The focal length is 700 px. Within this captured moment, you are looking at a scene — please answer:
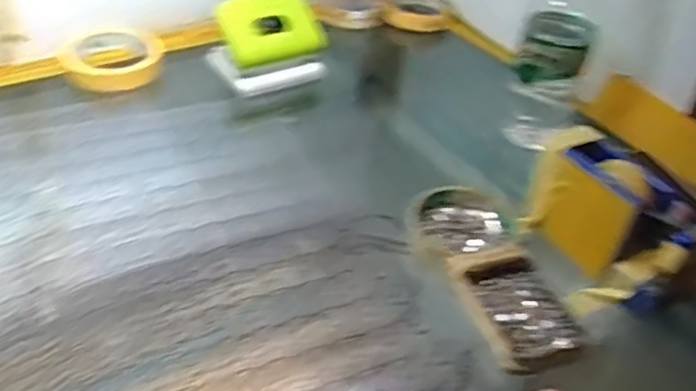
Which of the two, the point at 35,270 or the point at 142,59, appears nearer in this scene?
the point at 35,270

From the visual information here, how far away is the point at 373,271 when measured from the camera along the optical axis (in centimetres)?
52.0

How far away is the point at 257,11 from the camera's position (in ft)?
2.257

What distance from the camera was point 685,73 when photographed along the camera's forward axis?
643 millimetres

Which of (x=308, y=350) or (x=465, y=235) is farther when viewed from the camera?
(x=465, y=235)

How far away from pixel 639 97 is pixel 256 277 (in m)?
0.431

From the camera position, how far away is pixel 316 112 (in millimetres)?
1114

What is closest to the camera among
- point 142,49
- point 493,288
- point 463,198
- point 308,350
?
point 308,350

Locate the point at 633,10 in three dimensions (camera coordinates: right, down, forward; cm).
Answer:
(25.4, -16.5, 62.2)

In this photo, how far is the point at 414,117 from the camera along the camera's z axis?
1024mm

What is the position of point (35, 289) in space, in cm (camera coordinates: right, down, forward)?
(-21.7, 6.5, 48.1)

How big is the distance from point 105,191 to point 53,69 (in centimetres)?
19.1

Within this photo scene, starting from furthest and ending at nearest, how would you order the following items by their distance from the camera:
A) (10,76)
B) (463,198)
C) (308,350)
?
(10,76)
(463,198)
(308,350)

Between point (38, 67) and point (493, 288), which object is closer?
point (493, 288)

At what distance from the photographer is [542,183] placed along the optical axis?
1.783ft

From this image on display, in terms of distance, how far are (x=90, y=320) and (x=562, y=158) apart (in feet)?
1.179

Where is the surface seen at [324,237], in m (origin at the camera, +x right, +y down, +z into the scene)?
(-0.019, 0.033, 0.546)

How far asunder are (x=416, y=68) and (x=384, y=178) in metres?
0.201

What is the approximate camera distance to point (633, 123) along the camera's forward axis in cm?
72.5

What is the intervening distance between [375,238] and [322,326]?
0.094 metres

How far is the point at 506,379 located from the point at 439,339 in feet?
0.169

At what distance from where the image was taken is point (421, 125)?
1020 mm

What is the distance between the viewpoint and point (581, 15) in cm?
64.9
